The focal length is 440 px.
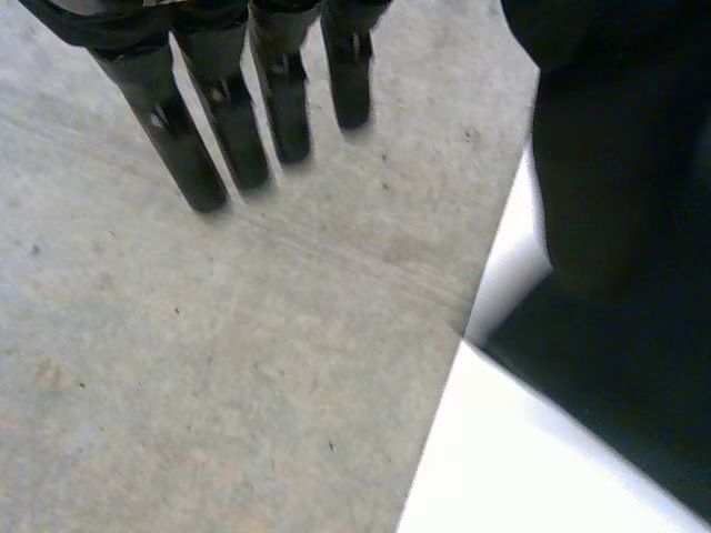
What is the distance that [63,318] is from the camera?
473mm

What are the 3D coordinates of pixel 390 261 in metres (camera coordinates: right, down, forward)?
(0.041, -0.011, 0.528)

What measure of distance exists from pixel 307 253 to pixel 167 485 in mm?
291

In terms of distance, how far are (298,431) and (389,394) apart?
11.0 centimetres

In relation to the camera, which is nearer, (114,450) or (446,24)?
(114,450)

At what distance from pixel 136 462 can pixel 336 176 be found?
0.39m

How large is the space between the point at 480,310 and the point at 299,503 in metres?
0.29

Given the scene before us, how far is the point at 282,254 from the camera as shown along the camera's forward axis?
1.687 feet

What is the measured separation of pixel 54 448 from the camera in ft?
1.47

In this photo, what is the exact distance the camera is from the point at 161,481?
1.494 feet

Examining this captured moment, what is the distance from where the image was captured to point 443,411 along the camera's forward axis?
0.48 metres

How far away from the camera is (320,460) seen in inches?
18.81

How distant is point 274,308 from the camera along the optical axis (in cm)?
50.2

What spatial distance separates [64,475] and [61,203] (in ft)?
0.97

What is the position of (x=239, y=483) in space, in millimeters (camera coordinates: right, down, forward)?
(-125, 229, 464)

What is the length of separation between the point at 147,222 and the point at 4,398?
9.16 inches

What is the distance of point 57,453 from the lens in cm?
44.9

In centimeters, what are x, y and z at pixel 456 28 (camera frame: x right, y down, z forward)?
(13.8, -33.6, 60.0)

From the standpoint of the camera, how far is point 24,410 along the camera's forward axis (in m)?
0.45
